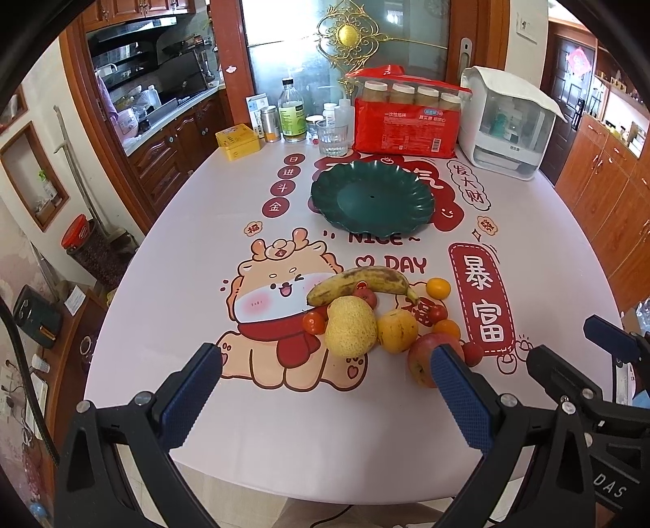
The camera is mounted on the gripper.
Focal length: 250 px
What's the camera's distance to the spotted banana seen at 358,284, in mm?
Depth: 332 mm.
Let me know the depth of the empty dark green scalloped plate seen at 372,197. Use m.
The depth is 0.470 m.
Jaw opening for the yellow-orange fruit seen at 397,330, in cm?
I'd put it at 4.9 cm.
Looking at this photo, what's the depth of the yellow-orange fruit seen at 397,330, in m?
The yellow-orange fruit seen at 397,330 sits about 0.265 m away.
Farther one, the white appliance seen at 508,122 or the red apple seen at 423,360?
The white appliance sits farther back.
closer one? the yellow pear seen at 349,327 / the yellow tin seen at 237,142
The yellow pear is nearer.
